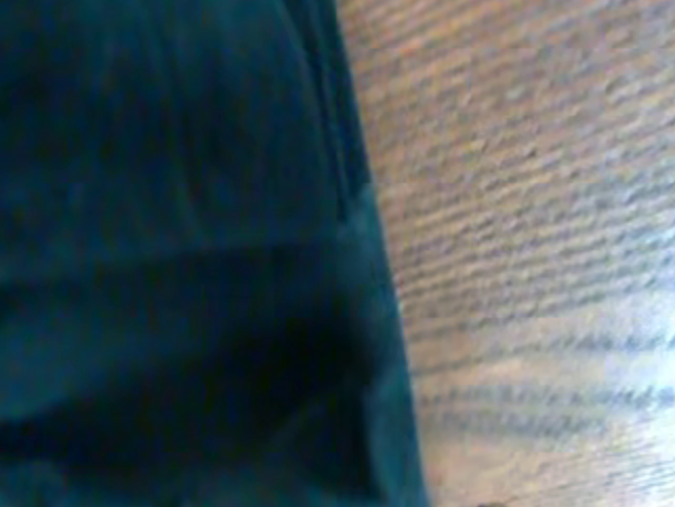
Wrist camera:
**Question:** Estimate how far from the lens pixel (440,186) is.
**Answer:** 11.6 cm

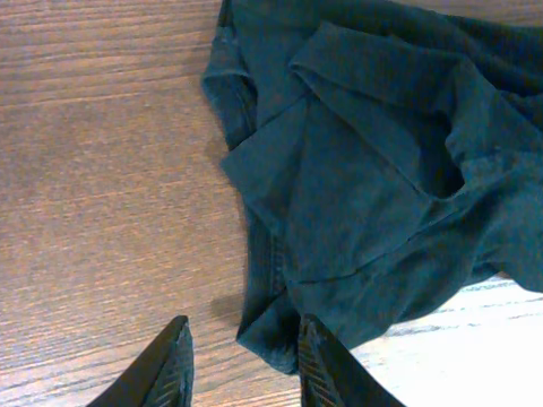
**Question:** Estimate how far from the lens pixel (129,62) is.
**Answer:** 19.9 cm

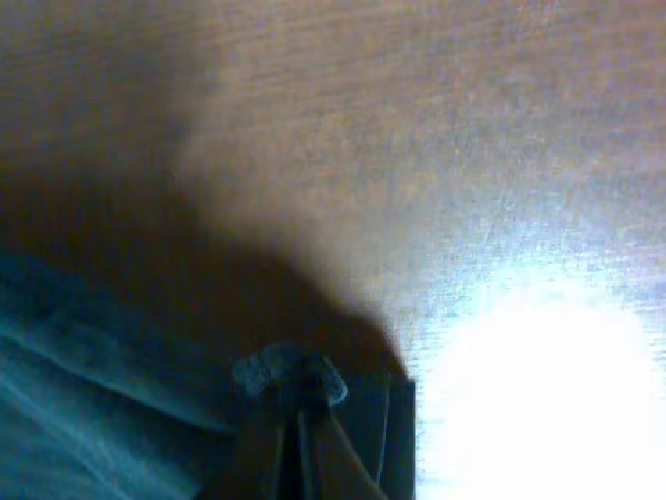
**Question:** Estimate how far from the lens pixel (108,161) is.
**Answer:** 16.9 cm

